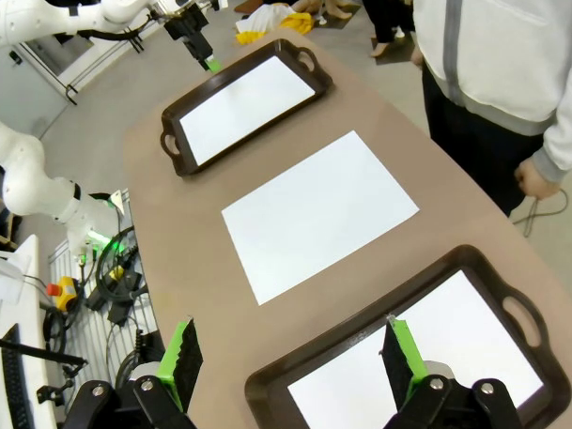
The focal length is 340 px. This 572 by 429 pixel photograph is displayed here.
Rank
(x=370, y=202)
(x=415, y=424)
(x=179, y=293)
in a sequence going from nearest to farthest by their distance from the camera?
(x=415, y=424)
(x=370, y=202)
(x=179, y=293)

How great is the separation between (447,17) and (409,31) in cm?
195.3

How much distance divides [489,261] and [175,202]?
609 mm

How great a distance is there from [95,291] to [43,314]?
281mm

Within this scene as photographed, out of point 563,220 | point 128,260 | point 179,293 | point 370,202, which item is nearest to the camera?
point 370,202

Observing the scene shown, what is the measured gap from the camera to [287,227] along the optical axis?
1.888 ft

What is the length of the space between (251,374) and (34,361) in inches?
24.99

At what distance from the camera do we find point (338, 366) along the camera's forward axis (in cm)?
43.4

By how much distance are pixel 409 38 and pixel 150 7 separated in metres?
1.97

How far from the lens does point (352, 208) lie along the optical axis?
1.799 feet

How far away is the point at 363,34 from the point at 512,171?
6.493 ft

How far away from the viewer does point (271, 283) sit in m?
0.54

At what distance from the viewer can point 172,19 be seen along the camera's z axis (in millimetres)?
627

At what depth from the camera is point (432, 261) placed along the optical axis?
0.46 m

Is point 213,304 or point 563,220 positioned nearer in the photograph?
point 213,304

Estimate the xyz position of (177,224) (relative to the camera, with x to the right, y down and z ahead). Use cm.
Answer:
(-22.4, 2.0, 67.0)

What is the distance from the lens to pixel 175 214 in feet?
2.25

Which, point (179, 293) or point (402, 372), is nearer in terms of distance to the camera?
point (402, 372)

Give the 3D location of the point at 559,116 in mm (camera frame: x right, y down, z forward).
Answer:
(426, -158, 386)

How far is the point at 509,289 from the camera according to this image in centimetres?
37.7

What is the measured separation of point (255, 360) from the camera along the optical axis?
0.48m

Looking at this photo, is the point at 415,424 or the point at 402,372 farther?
the point at 402,372

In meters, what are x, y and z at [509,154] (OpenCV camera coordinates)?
(0.442, -0.123, 0.560)
